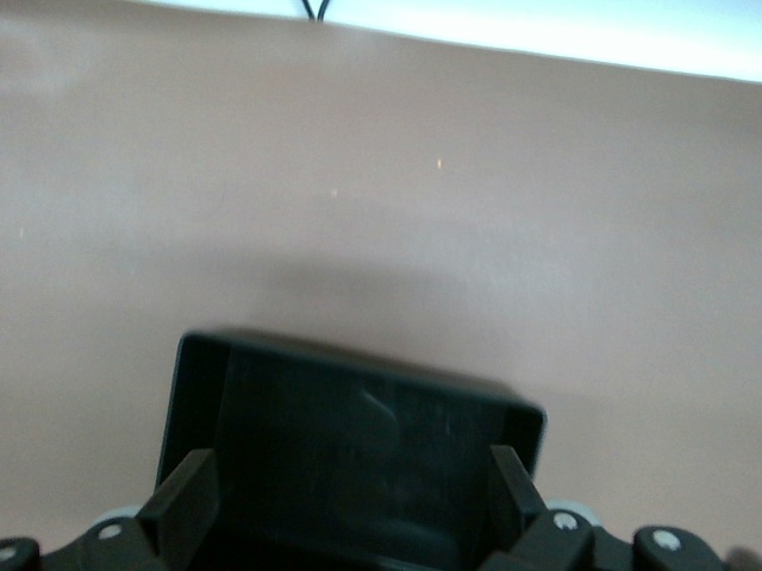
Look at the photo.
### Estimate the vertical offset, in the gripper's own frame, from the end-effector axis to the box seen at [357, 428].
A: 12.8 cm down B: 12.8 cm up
A

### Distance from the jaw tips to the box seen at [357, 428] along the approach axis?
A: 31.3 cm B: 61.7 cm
A

